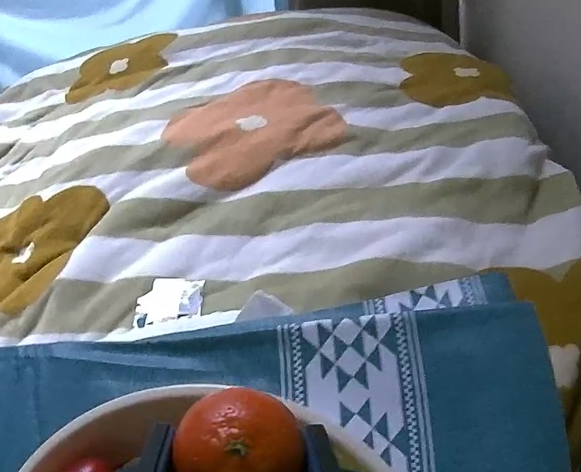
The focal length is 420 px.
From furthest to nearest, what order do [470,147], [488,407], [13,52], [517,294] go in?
1. [13,52]
2. [470,147]
3. [517,294]
4. [488,407]

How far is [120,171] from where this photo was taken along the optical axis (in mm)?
616

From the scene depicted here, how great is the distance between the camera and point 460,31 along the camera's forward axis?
106.8 centimetres

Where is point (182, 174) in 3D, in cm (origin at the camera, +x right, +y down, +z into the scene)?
(-15.4, -9.4, 59.7)

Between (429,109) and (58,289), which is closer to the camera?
(58,289)

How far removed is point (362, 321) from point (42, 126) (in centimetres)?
88.5

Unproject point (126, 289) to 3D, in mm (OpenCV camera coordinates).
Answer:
(-196, 59, 471)

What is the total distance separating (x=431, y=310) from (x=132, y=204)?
1.547 ft

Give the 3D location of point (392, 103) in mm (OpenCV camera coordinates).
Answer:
(176, -231, 674)

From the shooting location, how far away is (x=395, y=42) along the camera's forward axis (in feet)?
2.760

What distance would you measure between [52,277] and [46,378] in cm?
33.2

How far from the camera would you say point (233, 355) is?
0.208 metres

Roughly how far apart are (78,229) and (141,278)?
0.160 metres

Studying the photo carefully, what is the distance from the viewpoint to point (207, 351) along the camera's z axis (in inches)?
8.33

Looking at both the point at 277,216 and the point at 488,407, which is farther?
the point at 277,216

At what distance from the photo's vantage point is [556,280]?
40.6cm

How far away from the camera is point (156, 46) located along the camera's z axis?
0.895 m

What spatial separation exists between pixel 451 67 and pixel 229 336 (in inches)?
29.10

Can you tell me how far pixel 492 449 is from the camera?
0.157 metres

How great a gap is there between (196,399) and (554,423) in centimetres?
17.1

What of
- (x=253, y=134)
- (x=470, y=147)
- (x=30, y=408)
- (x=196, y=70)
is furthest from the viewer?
(x=196, y=70)

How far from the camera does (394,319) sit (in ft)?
0.672

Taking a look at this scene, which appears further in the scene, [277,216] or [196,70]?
[196,70]
